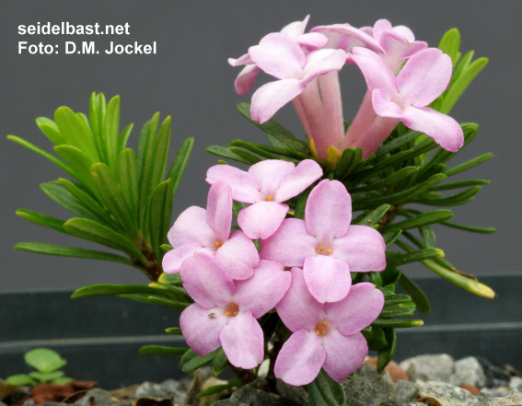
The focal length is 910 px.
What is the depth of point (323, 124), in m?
0.128
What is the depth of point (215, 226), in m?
0.113
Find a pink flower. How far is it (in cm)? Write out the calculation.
Pixel: (327, 243)
Opposite edges: (289, 218), (381, 270)
Span in pixels = sqrt((381 - 289)**2 + (270 - 218)**2) = 106 px
True span ~ 1.3 cm
Distance from the camera = focal length * true span / span in pixels = 910 * 1.3 / 106 = 11.2 cm
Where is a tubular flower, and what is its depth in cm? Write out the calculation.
Pixel: (393, 57)
Opposite edges: (349, 146), (400, 26)
Span in pixels = sqrt((400 - 349)**2 + (146 - 26)**2) = 130 px
True span ~ 1.8 cm
Distance from the camera = focal length * true span / span in pixels = 910 * 1.8 / 130 = 12.6 cm
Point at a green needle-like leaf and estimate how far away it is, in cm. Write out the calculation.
Pixel: (70, 251)
Opposite edges: (15, 245), (132, 262)
Span in pixels = sqrt((132 - 15)**2 + (262 - 245)**2) = 118 px
True span ~ 1.8 cm
Distance from the camera = focal length * true span / span in pixels = 910 * 1.8 / 118 = 13.9 cm
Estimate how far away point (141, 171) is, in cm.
14.3
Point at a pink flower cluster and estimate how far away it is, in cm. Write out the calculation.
Pixel: (321, 93)
Opposite edges: (229, 62), (459, 126)
Span in pixels = sqrt((459 - 229)**2 + (126 - 62)**2) = 239 px
True span ~ 3.2 cm
Distance from the camera = focal length * true span / span in pixels = 910 * 3.2 / 239 = 12.2 cm
